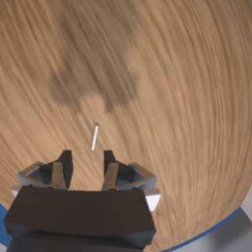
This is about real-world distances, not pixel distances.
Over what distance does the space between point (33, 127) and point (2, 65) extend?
0.101 metres

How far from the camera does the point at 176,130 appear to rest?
0.685 feet

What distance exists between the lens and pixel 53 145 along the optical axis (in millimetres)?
180

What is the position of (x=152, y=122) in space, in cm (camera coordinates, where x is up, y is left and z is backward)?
(0.5, -3.7, -19.5)

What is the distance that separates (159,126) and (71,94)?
12.9cm

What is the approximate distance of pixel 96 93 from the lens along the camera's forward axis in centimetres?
16.6

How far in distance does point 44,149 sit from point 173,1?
288 millimetres

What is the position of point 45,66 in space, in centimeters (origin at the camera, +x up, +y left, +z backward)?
(7.4, 9.5, -14.0)

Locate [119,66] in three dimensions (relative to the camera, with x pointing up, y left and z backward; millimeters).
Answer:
(71, 6, -159)

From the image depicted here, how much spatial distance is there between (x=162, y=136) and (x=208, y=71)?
12.6 cm

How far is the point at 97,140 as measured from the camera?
190mm

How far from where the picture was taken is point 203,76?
18.4cm

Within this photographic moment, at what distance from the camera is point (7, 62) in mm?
123

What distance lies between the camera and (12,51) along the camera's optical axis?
0.392 ft

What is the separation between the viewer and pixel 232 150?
0.872 feet

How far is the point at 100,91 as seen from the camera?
0.166 m

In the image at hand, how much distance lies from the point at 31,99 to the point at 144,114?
152mm

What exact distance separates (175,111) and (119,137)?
0.088m
